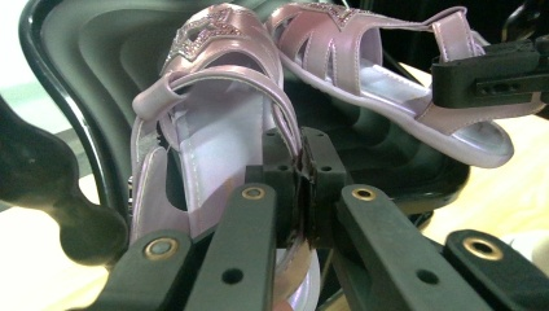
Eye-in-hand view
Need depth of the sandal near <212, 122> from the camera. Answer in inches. 5.4 in.
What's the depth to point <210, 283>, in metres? 0.051 m.
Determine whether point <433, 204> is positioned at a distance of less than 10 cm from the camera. No.
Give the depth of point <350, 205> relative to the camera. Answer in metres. 0.072 m.
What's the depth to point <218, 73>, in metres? 0.099 m.
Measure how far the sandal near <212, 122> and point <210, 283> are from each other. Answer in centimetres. 9.6 cm.
